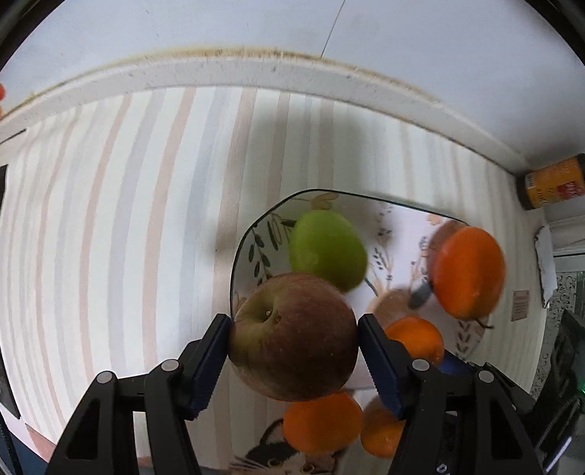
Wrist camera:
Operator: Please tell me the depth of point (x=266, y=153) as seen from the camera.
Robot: 8.1 inches.
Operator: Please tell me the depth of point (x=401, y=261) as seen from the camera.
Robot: 8.1 inches.
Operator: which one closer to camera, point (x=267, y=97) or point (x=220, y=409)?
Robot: Point (x=220, y=409).
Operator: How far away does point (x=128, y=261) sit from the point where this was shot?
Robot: 6.8 inches.
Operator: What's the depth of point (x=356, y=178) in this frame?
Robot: 8.6 inches.
